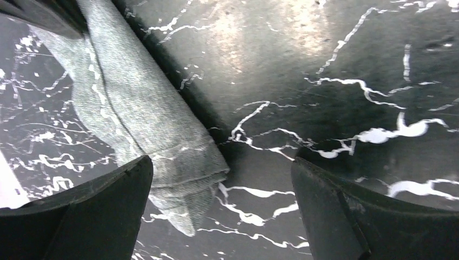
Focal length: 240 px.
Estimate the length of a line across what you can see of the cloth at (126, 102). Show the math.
True span ≈ 16.4 cm
Endpoints: (80, 39), (206, 210)
Span in the image = √((206 - 80)² + (210 - 39)²) = 212 px
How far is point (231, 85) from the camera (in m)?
0.15
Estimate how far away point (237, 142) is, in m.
0.17
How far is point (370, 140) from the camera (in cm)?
12.5
